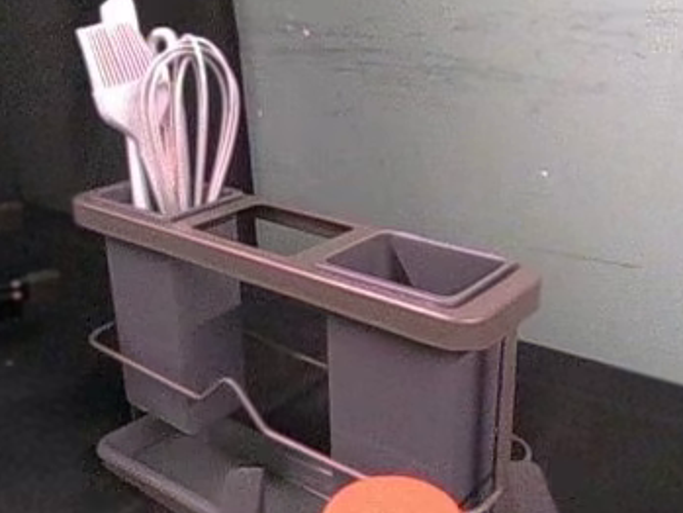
### How far is the surface at <382, 335> from me, looking through this camera?
a) 29.5 cm b) 14.3 cm c) 60.8 cm
a

### Quick one: the surface at <14, 472> nearer the lens than the surface at <498, 214>?
a) Yes b) No
a

### Give me the direct distance from the surface at <151, 492> to the surface at <498, 214>.
a) 113.0 cm b) 57.4 cm
b

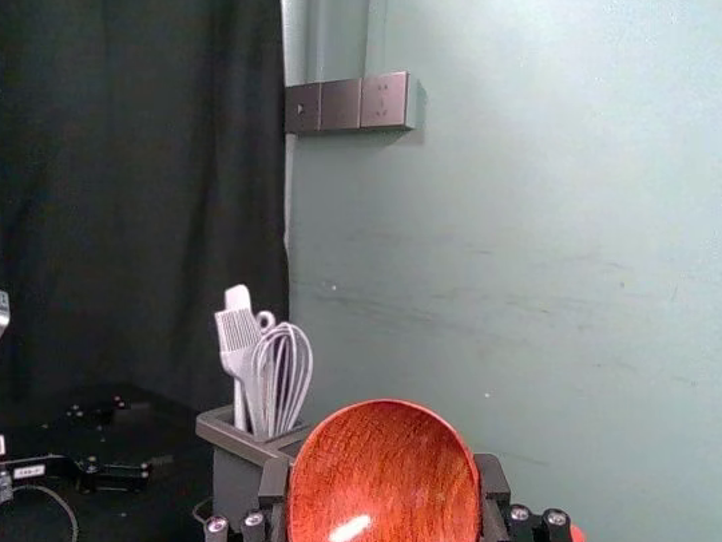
### How far is the surface at <594, 513> from me, looking through this camera?
a) 168.6 cm b) 36.6 cm c) 78.5 cm d) 362.0 cm
c

### Quick one: the surface at <487, 34> nearer the lens than the surface at <189, 206>?
a) No b) Yes
b

### Give me the direct distance from the surface at <116, 360> to the surface at <594, 513>.
a) 20.3 cm b) 162.6 cm c) 81.3 cm d) 40.6 cm
c

